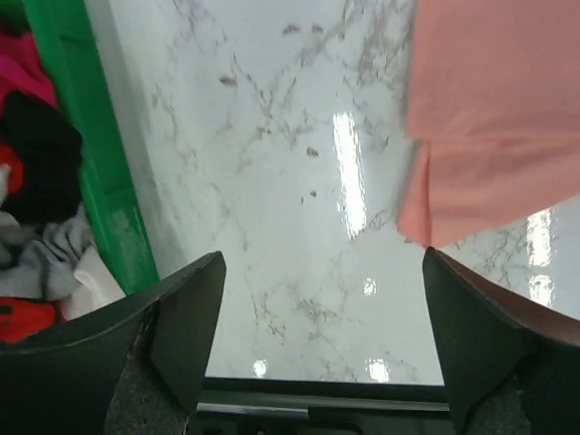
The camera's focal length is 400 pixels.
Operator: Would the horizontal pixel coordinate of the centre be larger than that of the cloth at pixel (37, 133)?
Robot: Yes.
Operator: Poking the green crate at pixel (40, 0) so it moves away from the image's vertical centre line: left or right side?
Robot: Right.
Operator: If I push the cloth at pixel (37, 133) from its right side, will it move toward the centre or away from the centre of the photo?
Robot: Away from the centre.
